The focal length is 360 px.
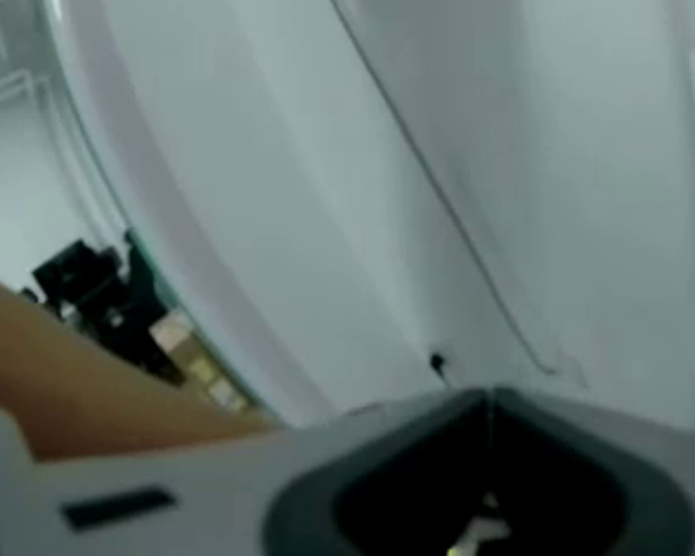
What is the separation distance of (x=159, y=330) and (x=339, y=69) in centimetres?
167.0

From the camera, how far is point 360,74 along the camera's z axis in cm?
43.3

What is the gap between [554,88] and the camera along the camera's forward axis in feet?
0.880

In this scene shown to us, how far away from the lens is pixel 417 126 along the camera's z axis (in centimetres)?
42.0

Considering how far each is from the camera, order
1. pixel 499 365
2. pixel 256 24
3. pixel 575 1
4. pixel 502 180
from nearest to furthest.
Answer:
1. pixel 575 1
2. pixel 502 180
3. pixel 256 24
4. pixel 499 365

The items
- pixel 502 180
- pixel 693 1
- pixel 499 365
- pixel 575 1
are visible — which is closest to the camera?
pixel 693 1

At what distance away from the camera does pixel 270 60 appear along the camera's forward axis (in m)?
0.542

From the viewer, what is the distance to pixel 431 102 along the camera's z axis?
1.258ft

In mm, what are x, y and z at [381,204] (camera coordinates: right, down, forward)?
(51, -116, 566)

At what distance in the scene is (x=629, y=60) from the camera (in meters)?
0.200

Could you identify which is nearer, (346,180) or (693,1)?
(693,1)

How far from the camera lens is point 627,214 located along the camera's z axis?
289 mm

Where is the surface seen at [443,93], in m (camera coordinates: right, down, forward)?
(0.099, -0.211, 0.363)

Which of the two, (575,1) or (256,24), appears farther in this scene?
(256,24)

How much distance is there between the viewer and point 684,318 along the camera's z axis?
308mm

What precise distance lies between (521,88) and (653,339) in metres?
0.380

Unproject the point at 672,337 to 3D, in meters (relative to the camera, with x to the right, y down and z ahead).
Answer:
(0.409, 0.097, 0.337)

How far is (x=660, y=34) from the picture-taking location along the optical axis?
6.62 inches

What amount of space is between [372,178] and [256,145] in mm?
218

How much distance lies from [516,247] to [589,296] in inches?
4.79

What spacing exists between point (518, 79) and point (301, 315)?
54.4cm

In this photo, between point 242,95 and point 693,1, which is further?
point 242,95

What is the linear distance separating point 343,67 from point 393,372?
619mm
